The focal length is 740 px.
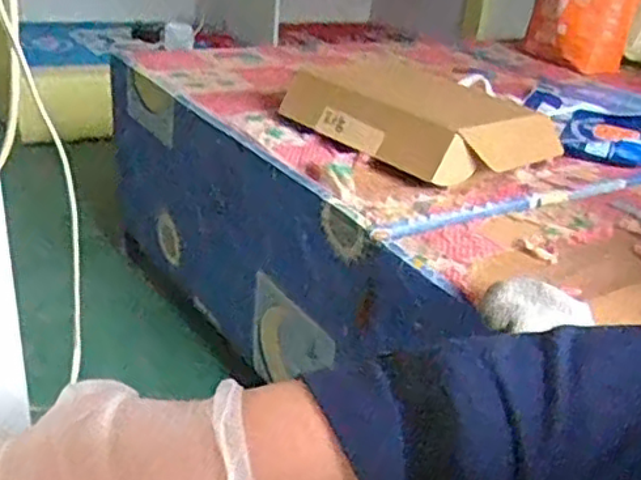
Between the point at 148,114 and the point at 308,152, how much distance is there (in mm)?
479

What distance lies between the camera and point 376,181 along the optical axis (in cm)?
114.0

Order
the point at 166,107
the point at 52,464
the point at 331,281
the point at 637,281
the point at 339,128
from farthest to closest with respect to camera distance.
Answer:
the point at 166,107 > the point at 339,128 > the point at 331,281 > the point at 637,281 > the point at 52,464

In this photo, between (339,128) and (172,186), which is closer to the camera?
(339,128)

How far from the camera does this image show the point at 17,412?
18.72 inches

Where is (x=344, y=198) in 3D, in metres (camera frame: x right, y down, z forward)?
(0.035, -0.057, 1.056)

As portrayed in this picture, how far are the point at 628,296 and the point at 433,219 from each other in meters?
0.275

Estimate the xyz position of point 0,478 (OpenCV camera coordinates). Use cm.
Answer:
(-12.2, 9.1, 27.9)

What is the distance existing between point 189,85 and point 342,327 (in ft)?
2.038

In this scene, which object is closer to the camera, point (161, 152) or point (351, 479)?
point (351, 479)

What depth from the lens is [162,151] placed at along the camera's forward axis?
1536 millimetres

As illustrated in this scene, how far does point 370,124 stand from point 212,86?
42.8cm

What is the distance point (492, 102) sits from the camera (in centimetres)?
125.3

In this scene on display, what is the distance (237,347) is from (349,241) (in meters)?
0.477

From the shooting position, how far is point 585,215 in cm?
109.4

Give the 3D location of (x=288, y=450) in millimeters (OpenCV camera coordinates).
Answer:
(-13, 84, 290)

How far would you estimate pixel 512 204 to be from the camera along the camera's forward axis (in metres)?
1.092

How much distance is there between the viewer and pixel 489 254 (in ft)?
3.140

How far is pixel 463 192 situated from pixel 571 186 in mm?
195

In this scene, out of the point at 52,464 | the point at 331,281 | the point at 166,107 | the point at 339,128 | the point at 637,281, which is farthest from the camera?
the point at 166,107

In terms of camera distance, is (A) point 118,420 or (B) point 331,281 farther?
(B) point 331,281

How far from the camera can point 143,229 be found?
1650 millimetres

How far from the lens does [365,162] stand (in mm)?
1180
